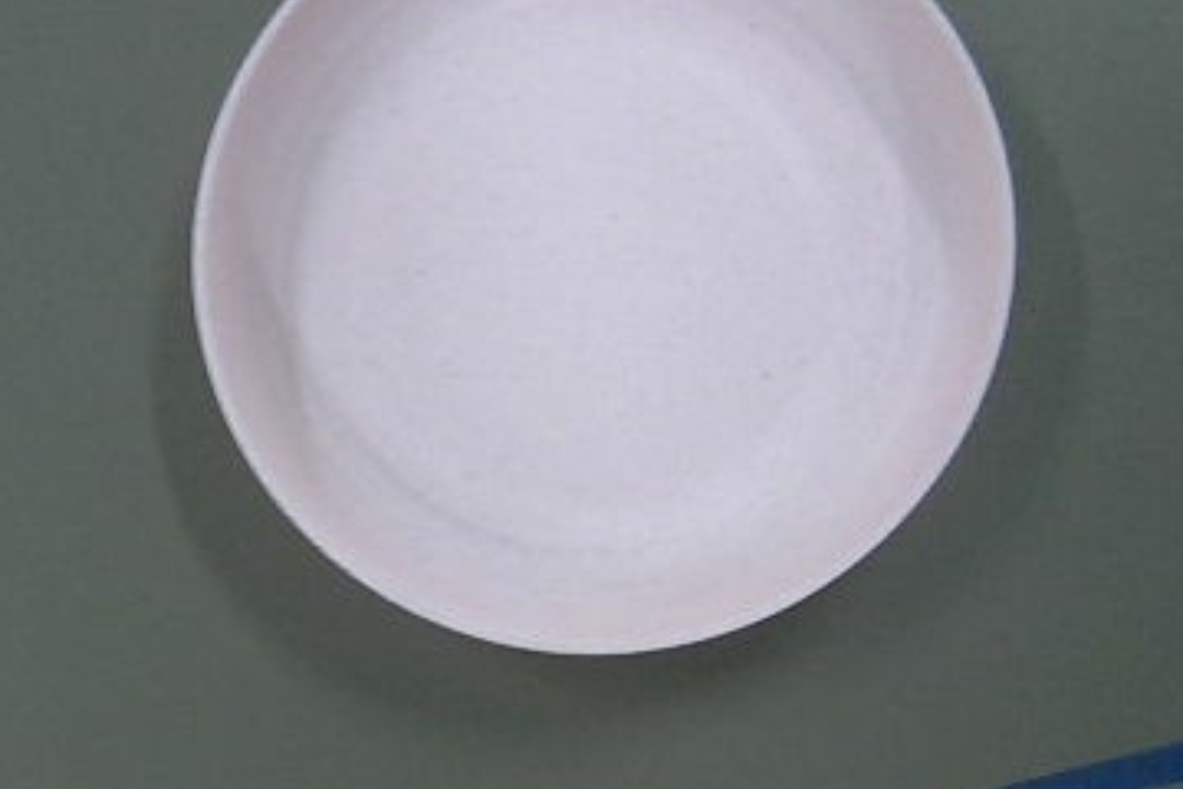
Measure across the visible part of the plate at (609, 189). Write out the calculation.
True size ≈ 21.1 cm
Edges: (195, 249), (1013, 249)
Size in pixels = 1013 - 195 = 818 px
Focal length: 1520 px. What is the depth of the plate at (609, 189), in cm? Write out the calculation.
Distance from the camera = focal length × true size / size in pixels = 1520 × 21.1 / 818 = 39.2 cm
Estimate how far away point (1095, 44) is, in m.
0.404
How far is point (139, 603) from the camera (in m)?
0.412
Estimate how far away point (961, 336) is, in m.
0.394
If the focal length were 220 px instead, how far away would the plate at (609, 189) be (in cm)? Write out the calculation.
Distance from the camera = focal length × true size / size in pixels = 220 × 21.1 / 818 = 5.7 cm
